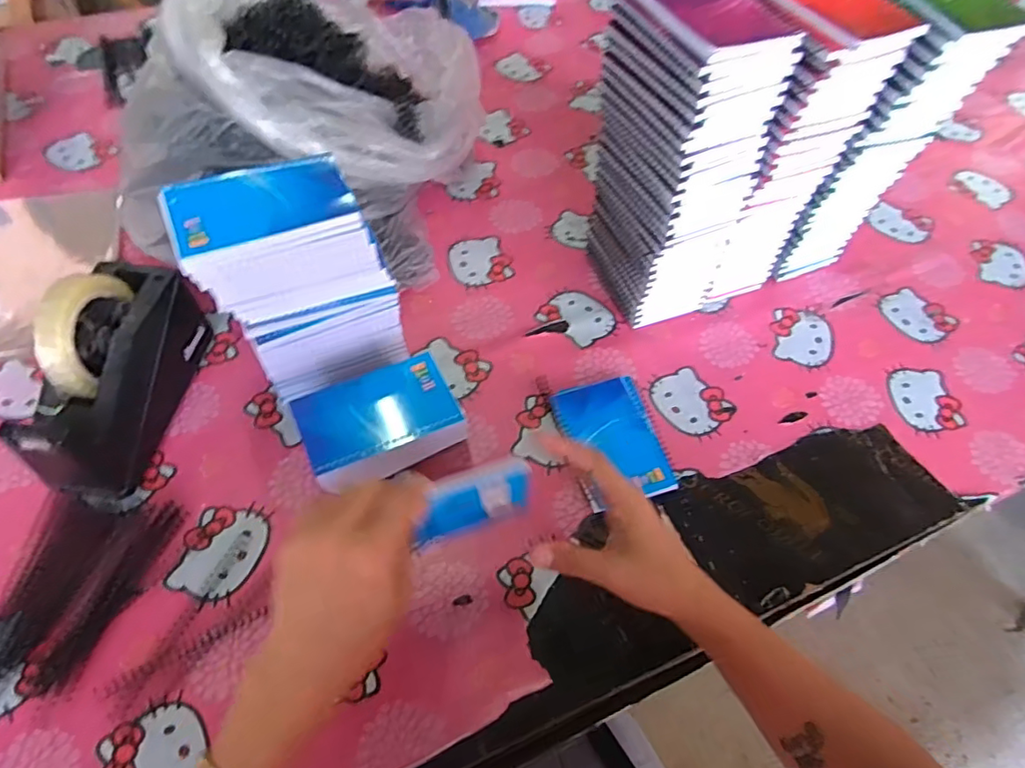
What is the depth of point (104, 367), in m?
0.47
